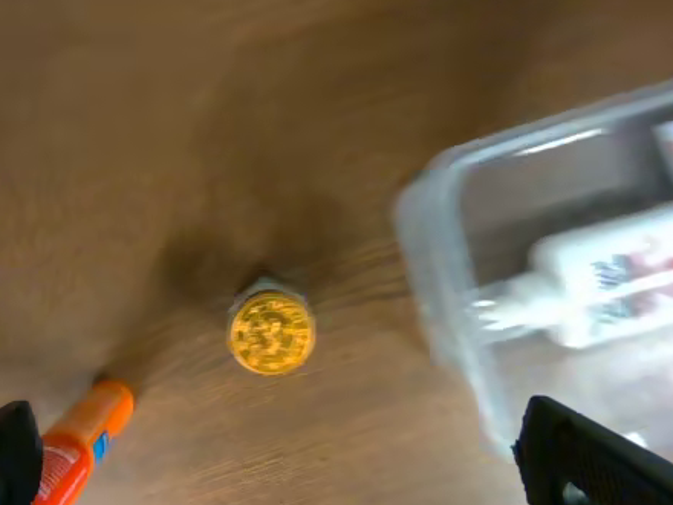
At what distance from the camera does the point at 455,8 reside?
29.2cm

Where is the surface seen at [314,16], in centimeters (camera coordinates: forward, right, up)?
(28.1, -1.3, 13.4)

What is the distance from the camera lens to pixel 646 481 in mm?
69

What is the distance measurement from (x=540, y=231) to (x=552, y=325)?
5.9cm

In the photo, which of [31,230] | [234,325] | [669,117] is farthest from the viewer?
[669,117]

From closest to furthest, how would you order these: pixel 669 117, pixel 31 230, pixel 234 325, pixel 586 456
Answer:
pixel 586 456
pixel 234 325
pixel 31 230
pixel 669 117

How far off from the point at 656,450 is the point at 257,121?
31.3cm

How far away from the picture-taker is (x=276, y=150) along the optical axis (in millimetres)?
281

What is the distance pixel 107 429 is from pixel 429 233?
0.202 meters

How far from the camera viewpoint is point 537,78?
301mm

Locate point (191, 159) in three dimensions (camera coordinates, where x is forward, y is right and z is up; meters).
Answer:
(0.274, -0.082, 0.052)

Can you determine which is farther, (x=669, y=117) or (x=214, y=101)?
(x=669, y=117)

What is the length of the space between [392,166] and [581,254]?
0.111 metres

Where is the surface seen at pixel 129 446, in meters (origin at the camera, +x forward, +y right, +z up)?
(0.276, -0.120, -0.112)

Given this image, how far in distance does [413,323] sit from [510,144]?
11.9 cm

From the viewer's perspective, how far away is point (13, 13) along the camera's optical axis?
256 mm

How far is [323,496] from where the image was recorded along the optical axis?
294 mm

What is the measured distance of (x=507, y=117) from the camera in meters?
0.300

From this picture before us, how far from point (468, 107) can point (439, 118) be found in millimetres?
18

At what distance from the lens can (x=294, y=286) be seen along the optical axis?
28.6 centimetres

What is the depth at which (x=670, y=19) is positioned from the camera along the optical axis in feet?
1.021

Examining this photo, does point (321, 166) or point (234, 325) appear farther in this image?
point (321, 166)

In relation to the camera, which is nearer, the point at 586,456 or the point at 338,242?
the point at 586,456
